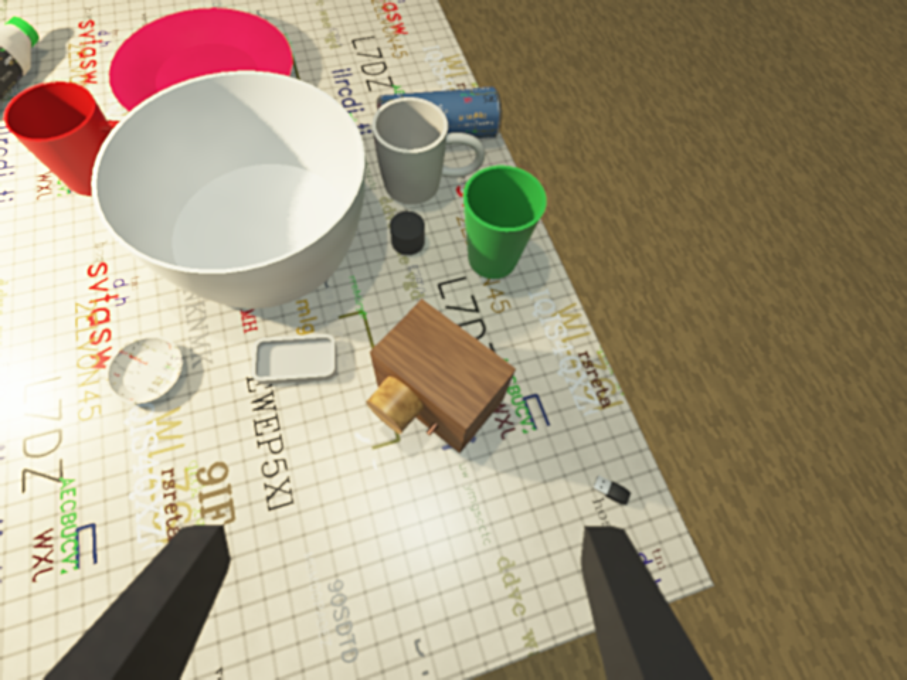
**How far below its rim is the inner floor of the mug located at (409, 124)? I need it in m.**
approximately 0.079 m

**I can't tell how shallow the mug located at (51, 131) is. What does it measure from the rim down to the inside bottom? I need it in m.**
approximately 0.077 m

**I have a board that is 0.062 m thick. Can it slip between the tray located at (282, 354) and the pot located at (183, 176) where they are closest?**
no

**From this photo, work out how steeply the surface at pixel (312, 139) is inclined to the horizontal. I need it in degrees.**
approximately 74 degrees

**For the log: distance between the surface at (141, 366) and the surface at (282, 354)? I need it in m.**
approximately 0.124 m

